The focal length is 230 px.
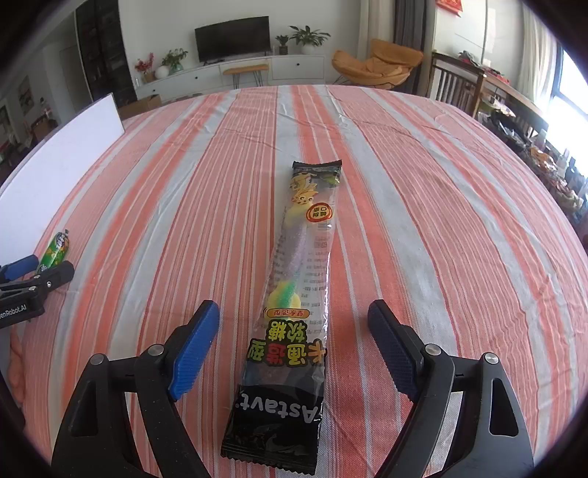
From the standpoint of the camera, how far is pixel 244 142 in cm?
24.0

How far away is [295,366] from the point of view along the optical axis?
87 millimetres

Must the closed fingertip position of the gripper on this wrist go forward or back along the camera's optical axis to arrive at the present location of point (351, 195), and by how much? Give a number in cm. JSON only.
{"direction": "forward", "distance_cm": 4.7}

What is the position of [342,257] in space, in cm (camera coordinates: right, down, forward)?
(3.3, 0.9, 14.0)

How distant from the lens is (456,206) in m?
0.168

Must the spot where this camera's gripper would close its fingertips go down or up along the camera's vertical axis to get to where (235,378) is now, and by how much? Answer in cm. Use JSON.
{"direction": "down", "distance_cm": 3.1}

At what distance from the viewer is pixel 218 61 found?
75.91 inches

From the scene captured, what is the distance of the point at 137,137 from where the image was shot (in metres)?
0.304

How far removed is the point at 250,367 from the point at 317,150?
20.7cm

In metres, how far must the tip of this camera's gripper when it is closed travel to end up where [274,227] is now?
0.057

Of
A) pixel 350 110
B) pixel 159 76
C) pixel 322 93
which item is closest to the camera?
pixel 350 110

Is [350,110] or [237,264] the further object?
[350,110]

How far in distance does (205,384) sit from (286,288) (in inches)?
2.67

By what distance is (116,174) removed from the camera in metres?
0.230

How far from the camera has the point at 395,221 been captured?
0.518ft

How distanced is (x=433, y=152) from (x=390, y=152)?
0.228ft

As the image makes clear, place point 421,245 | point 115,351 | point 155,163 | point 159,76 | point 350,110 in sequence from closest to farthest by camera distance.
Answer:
point 115,351
point 421,245
point 155,163
point 350,110
point 159,76

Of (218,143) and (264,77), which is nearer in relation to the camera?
(218,143)

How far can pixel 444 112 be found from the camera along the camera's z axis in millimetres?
361

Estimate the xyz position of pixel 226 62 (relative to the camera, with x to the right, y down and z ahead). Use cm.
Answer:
(-71.3, -201.1, 185.6)

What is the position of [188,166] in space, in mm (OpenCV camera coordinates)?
(-110, -84, 218)

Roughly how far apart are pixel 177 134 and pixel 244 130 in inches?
4.37

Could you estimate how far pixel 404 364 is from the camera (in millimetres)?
66

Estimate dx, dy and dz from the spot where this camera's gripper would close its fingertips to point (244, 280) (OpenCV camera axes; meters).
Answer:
(-0.029, -0.014, 0.003)

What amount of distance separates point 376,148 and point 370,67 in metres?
2.052

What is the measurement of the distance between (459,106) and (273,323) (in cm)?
212.7
